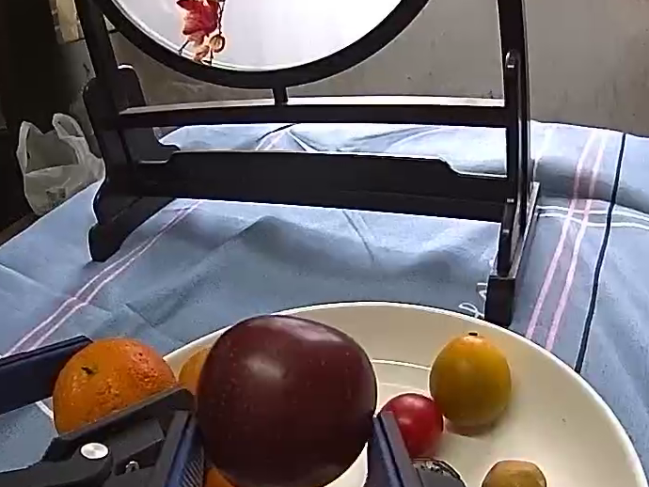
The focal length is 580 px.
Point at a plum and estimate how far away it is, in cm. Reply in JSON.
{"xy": [287, 405], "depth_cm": 10.7}
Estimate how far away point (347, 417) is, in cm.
10.9
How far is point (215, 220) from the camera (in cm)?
49.7
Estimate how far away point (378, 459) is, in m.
0.103
